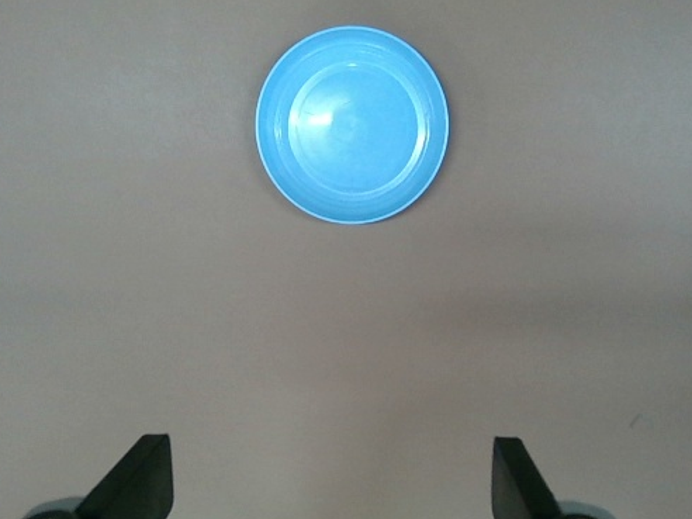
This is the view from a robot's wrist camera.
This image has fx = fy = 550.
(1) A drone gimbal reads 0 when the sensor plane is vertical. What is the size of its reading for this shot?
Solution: Approximately 79°
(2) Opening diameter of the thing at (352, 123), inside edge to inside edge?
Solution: Approximately 18 centimeters
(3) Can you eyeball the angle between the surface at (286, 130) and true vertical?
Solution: Approximately 71°
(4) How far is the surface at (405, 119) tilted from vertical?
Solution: Approximately 84°
